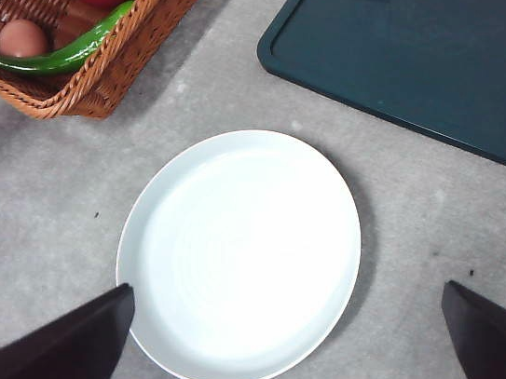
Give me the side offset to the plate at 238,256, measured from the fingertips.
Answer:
left by 38 mm
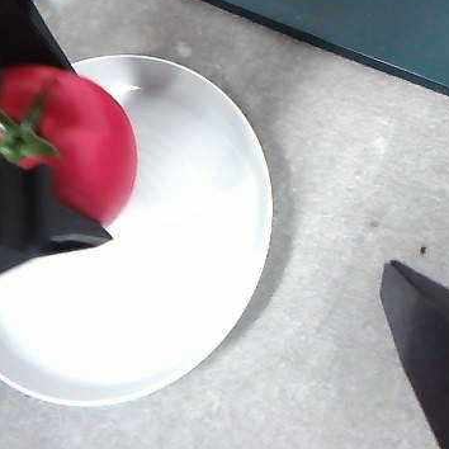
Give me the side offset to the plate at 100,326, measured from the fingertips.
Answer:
left by 37 mm
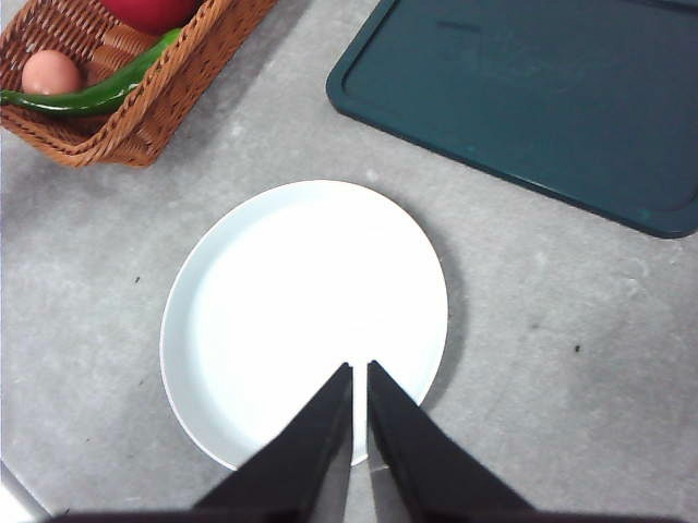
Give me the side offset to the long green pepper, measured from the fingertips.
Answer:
left by 207 mm
